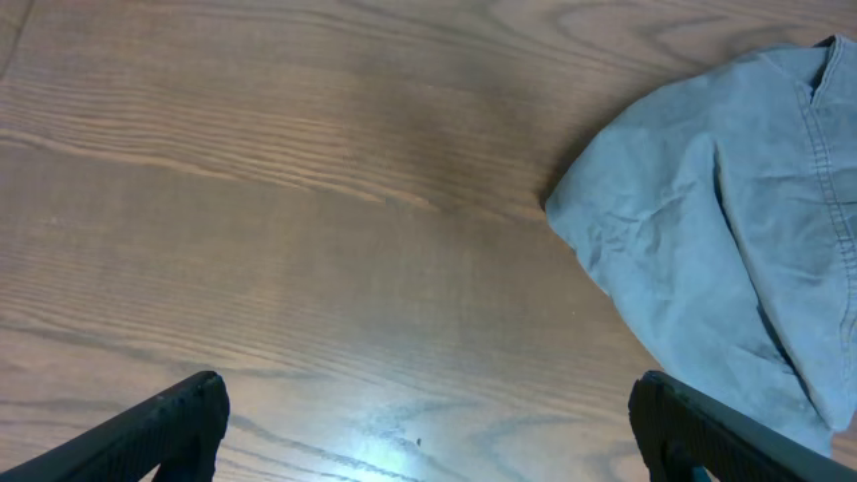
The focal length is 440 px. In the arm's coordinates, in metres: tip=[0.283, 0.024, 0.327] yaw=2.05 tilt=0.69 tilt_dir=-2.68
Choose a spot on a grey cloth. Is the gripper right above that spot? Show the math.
Grey cloth: at (703, 200)
Spot straight below the gripper: (424, 354)
Gap right in the image ≈ 0.254 m
Gap up in the image ≈ 0.141 m
Image right, in the arm's axes = (cos(yaw), sin(yaw)) = (cos(2.05), sin(2.05)) = (-0.461, 0.887)
Image up, in the arm's axes = (-sin(yaw), cos(yaw)) = (-0.887, -0.461)
Move = gap right · image right + gap up · image up = 0.254 · (-0.461, 0.887) + 0.141 · (-0.887, -0.461) = (-0.242, 0.160) m
New position = tip + move = (0.283, 0.024) + (-0.242, 0.160) = (0.041, 0.184) m
Length of the move = √((-0.242)² + 0.160²) = 0.290 m
Lined up (within 0.02 m)? 0.290 ≥ 0.02, so no
